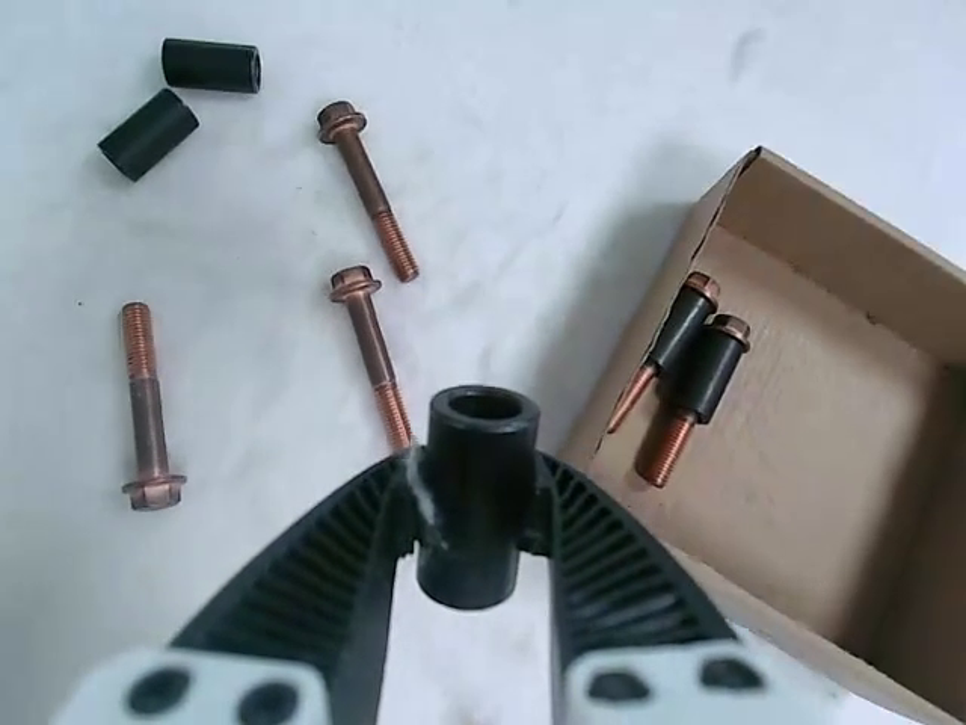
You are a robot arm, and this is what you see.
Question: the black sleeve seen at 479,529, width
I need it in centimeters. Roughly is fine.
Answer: My estimate is 2 centimetres.

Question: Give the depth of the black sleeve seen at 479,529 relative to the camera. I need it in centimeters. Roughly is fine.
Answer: Around 12 centimetres.

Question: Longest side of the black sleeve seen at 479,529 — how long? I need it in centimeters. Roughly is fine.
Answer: That's around 4 centimetres.

